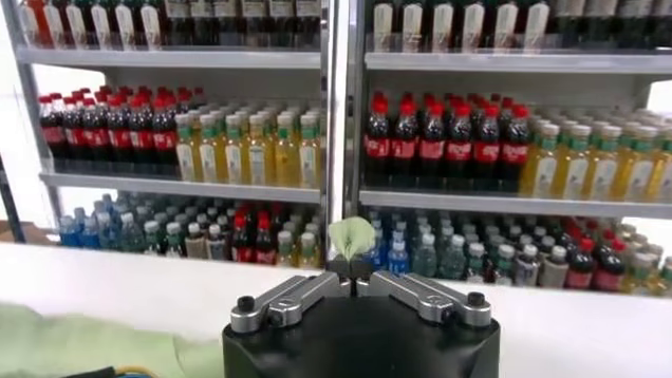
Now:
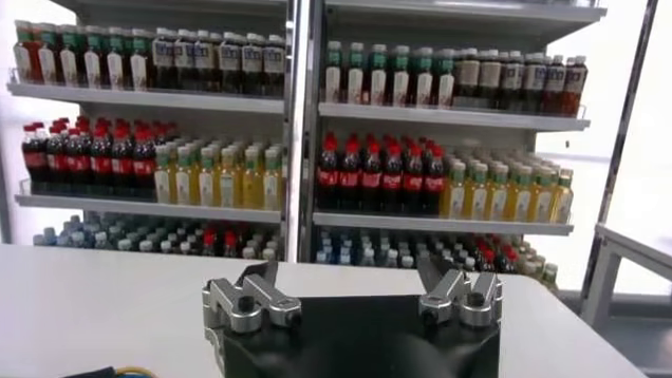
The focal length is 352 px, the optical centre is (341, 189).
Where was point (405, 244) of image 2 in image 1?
[471, 227]
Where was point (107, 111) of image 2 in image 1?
[129, 77]
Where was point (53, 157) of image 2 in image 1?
[71, 132]
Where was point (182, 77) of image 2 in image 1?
[200, 30]
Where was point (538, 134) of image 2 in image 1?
[655, 84]
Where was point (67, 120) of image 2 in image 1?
[88, 90]
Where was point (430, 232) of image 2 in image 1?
[503, 214]
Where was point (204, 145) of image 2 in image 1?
[231, 112]
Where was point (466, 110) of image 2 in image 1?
[563, 52]
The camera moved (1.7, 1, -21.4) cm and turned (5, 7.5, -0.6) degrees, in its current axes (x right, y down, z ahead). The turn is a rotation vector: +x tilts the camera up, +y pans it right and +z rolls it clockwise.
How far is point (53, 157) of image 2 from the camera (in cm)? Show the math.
Same point in image 1: (71, 132)
Lens distortion: small
Corrected for the turn = (71, 132) rotated by (-5, -7.5, 0.6) degrees = (-6, 155)
Disparity in x = -6 − 53 = -59 px
Pixels from centre = -6 − 341 = -347 px
Depth = (focal length × move right − pixels from centre × move ahead) ÷ disparity = (352 × 1.7 − (-347) × (-21.4)) ÷ (-59) = (598.4 − 7425.8) ÷ (-59) = -6827.4 ÷ (-59) = 115.7 cm
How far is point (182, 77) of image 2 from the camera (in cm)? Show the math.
Same point in image 1: (200, 30)
Lens distortion: small
Corrected for the turn = (200, 30) rotated by (-5, -7.5, 0.6) degrees = (151, 55)
Disparity in x = 151 − 182 = -31 px
Pixels from centre = 151 − 341 = -190 px
Depth = (focal length × move right − pixels from centre × move ahead) ÷ disparity = (352 × 1.7 − (-190) × (-21.4)) ÷ (-31) = (598.4 − 4066) ÷ (-31) = -3467.6 ÷ (-31) = 111.9 cm
